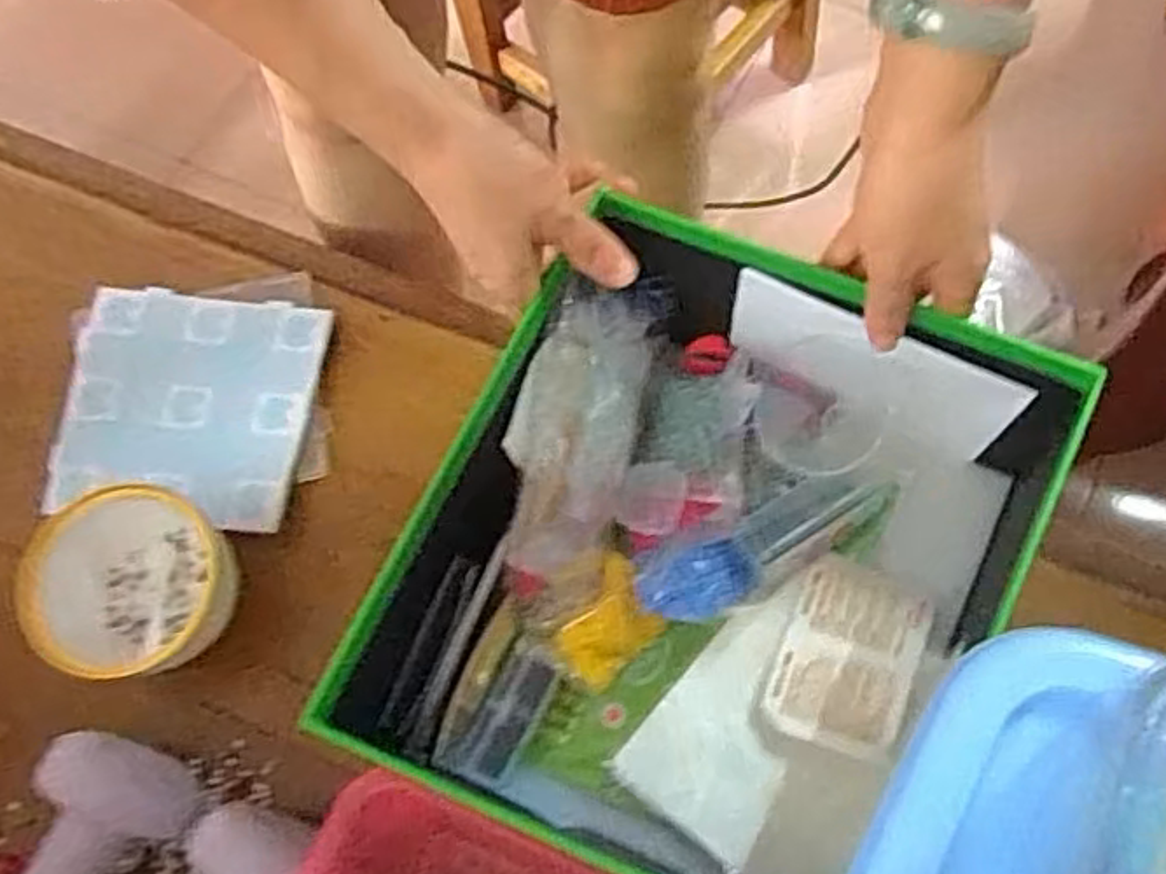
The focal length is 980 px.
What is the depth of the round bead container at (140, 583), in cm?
51.6
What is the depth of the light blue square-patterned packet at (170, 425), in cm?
56.5
